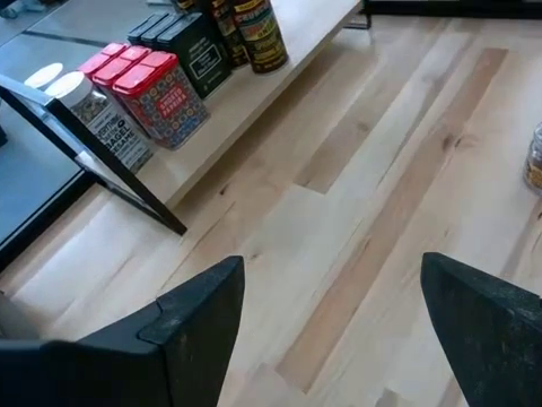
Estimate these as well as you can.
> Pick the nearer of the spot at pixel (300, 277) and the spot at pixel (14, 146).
spot at pixel (300, 277)
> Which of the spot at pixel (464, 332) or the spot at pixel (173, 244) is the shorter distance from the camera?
spot at pixel (464, 332)
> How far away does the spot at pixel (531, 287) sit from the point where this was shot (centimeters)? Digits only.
24.7
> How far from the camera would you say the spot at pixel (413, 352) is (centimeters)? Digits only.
25.0
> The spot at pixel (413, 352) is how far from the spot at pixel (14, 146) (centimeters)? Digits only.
321.8
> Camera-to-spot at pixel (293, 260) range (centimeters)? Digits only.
33.1
